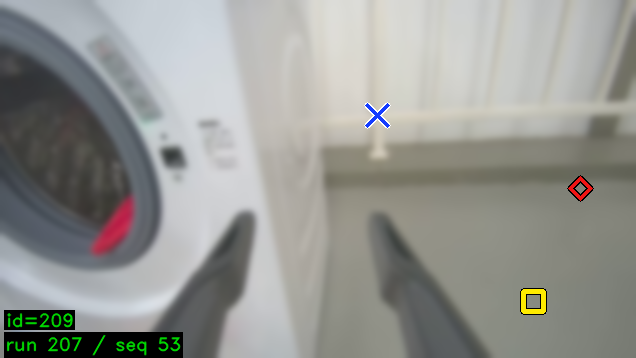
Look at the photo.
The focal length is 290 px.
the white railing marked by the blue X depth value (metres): 1.212
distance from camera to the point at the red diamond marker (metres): 1.058
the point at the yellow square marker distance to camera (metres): 0.654
